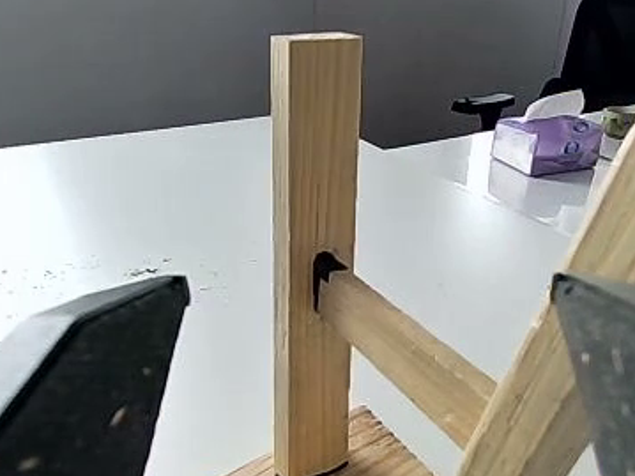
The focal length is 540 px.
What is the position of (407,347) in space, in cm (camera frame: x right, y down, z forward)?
(2.9, 3.5, 16.8)

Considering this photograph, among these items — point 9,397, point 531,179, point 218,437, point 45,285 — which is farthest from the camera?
point 531,179

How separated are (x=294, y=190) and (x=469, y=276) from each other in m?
0.329

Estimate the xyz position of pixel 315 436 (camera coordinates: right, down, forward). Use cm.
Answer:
(-0.1, 8.9, 24.0)

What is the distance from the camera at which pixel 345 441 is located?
24.9 centimetres

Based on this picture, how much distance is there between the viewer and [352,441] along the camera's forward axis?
0.272m

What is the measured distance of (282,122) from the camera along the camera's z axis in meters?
0.188

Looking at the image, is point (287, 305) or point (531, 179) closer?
point (287, 305)

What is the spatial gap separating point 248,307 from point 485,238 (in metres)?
0.259

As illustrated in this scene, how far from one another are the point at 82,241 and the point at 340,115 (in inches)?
17.98

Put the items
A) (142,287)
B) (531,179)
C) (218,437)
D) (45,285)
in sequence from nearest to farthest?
1. (142,287)
2. (218,437)
3. (45,285)
4. (531,179)

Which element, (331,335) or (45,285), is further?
(45,285)

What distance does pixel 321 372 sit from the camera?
227 millimetres

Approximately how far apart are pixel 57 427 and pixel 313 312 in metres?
0.148

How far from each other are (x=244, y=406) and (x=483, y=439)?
24.6 cm

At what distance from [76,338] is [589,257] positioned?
89 mm

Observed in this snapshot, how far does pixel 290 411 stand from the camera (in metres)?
0.229

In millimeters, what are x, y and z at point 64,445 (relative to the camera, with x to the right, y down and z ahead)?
(-31, 26, 71)

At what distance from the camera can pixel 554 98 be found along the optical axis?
0.717 metres

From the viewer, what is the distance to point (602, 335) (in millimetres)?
79

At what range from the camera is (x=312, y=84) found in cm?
18.2

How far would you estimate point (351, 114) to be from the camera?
191 millimetres

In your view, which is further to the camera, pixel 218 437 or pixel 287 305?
pixel 218 437
